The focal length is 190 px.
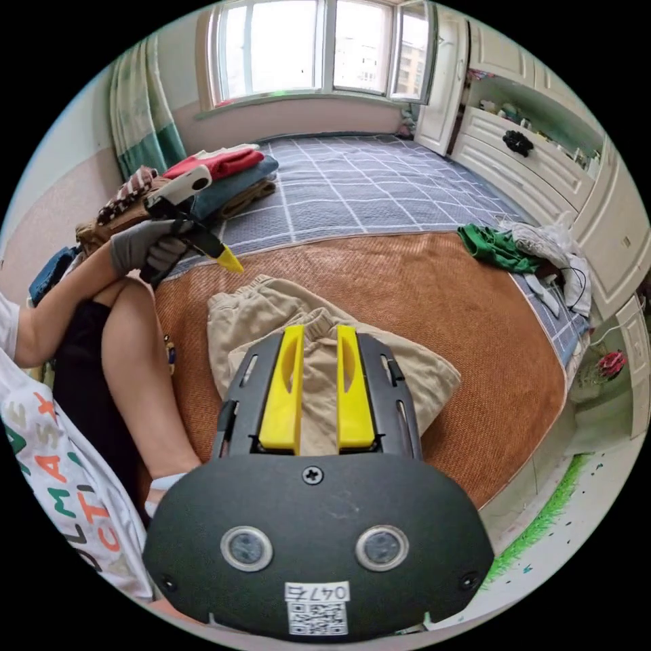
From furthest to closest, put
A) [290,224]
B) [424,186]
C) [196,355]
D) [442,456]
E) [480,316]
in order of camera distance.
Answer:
[424,186] → [290,224] → [480,316] → [196,355] → [442,456]

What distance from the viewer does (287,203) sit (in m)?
0.507

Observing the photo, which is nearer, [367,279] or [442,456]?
[442,456]

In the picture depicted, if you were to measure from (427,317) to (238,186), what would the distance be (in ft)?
1.965

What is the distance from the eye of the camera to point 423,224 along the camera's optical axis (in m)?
0.494

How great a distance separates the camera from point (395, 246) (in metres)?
0.436

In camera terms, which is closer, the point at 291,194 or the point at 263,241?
the point at 263,241

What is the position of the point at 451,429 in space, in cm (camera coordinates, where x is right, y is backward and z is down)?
(19.8, -24.5, 15.5)

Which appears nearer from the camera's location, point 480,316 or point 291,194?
point 480,316

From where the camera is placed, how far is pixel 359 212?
502mm

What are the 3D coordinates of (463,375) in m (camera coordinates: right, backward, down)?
(0.243, -0.288, 0.076)

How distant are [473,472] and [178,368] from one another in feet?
1.756

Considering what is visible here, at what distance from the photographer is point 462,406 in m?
0.262

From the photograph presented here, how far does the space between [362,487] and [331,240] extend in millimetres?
468

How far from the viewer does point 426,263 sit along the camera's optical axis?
0.413 metres

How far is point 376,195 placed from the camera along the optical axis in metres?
0.565

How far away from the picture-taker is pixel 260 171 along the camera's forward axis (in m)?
0.441

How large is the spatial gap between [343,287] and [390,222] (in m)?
0.307

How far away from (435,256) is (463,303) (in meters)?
0.148

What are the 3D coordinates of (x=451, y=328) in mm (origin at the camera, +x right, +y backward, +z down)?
(244, -333, -8)

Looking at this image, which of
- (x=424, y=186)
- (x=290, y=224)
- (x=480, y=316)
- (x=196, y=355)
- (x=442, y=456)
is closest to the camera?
(x=442, y=456)

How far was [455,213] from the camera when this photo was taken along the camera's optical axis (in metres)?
0.556

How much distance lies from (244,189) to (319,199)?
0.238 metres
